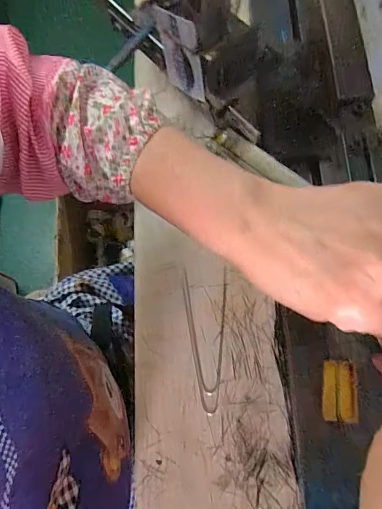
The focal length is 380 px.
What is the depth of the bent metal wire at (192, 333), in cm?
41.5
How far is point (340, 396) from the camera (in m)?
0.336
